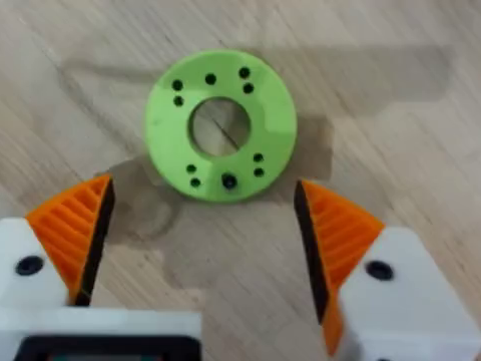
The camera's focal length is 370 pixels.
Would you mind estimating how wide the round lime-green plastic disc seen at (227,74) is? 8.7 centimetres
